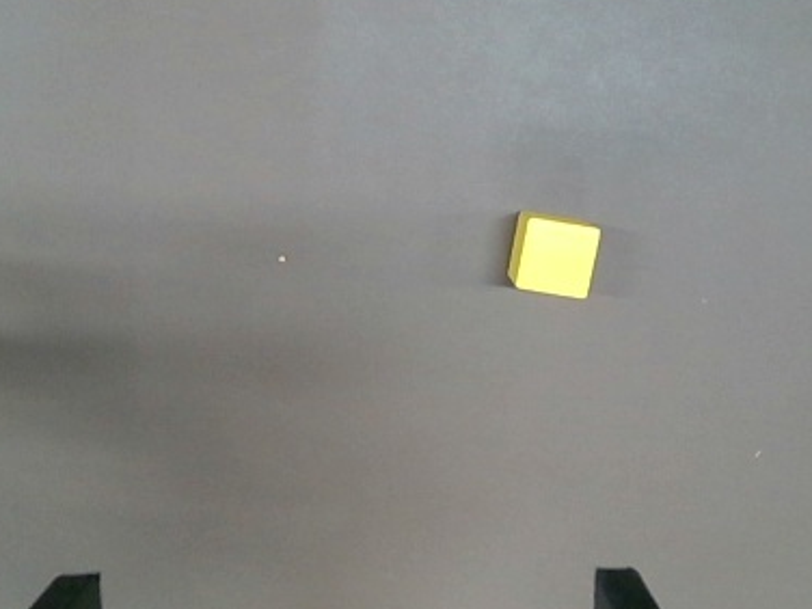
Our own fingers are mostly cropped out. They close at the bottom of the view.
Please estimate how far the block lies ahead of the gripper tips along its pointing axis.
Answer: 15.9 in.
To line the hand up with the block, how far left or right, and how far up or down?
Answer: Right 4.6 in, then up 1.3 in.
